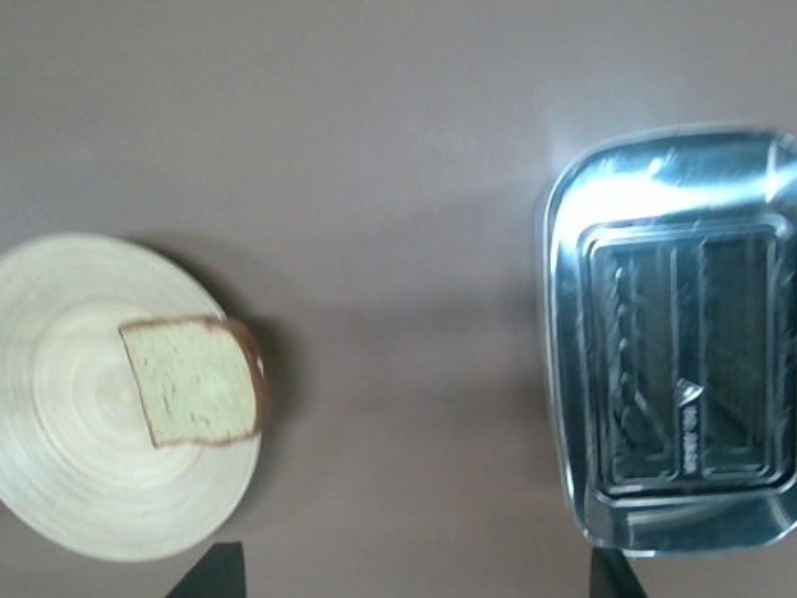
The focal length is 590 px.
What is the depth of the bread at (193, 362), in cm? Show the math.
Physical span ~ 11.8 cm
Endpoints: (183, 318), (212, 442)
Apparent span = sqrt((212 - 183)**2 + (442 - 318)**2) = 127 px
Distance from the camera = focal length * physical span / apparent span = 590 * 11.8 / 127 = 54.8 cm
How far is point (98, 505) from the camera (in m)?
0.579
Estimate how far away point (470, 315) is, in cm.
52.5
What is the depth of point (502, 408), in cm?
54.0
